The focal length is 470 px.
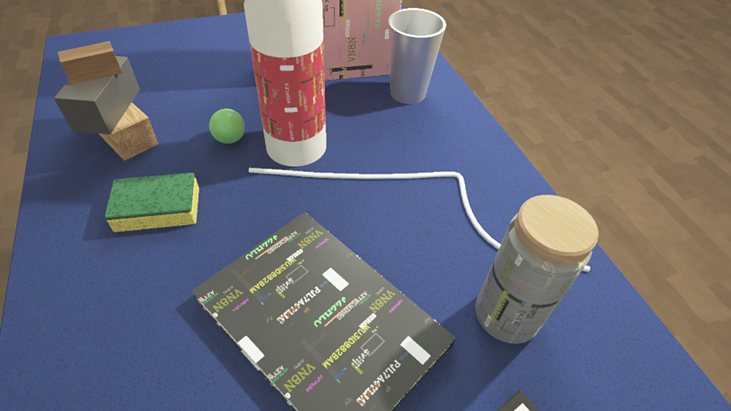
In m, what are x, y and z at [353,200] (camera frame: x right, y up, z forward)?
(-0.014, 0.006, 0.545)

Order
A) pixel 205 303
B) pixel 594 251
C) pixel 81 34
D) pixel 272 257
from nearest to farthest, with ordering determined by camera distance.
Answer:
pixel 205 303 → pixel 272 257 → pixel 594 251 → pixel 81 34

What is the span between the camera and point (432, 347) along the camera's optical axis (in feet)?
1.350

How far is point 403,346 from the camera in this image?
0.411 m

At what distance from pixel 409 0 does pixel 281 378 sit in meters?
2.679

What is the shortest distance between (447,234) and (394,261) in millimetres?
71

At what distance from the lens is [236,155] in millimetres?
586

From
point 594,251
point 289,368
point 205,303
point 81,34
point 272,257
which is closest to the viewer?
point 289,368

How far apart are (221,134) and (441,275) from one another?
31.2 centimetres

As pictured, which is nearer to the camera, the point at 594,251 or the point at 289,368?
the point at 289,368

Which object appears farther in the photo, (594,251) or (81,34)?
(81,34)

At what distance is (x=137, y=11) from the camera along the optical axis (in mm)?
2487

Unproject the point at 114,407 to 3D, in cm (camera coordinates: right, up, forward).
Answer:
(-20.6, -16.6, 38.5)

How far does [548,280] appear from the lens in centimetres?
34.9

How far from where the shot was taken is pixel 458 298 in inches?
18.31

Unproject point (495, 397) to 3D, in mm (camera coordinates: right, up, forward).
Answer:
(112, -165, 403)

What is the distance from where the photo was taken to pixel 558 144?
1919 mm

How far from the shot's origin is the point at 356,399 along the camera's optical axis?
380 millimetres

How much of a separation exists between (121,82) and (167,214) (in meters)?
0.183

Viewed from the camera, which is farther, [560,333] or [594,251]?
[594,251]

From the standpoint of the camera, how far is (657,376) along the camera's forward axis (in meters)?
0.422

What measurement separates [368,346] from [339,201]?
7.39 inches

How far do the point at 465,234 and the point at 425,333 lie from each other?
141 millimetres
